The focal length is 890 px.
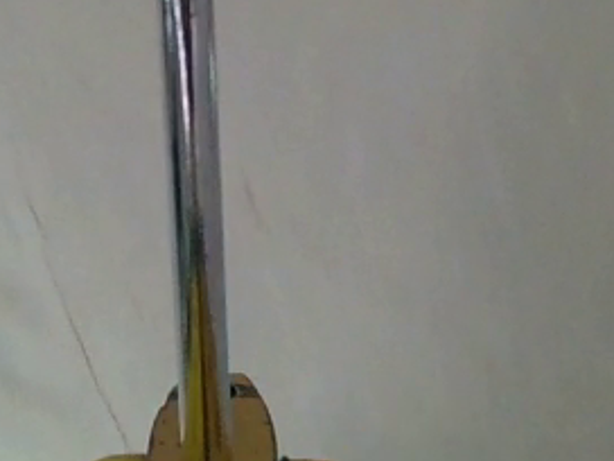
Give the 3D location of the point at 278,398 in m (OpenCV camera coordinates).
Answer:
(-0.006, 0.031, 0.167)

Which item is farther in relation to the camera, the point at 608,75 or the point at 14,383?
the point at 608,75

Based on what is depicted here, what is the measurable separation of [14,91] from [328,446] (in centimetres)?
8.9

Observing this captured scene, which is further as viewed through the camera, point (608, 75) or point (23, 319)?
point (608, 75)

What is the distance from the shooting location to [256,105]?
17.0 centimetres

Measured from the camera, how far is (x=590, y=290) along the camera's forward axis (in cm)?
17.8

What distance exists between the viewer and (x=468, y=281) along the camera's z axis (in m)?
0.174

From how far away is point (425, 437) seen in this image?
171mm

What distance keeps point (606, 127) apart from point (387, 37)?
0.047 metres

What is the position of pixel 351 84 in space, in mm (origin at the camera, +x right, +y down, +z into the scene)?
(8, -28, 173)

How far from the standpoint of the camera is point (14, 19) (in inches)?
6.47

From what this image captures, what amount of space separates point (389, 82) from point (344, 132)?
0.044 feet

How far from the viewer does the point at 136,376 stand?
16.3 cm

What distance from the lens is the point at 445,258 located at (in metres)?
0.174

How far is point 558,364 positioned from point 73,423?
9.2 cm

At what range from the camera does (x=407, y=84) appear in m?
0.175
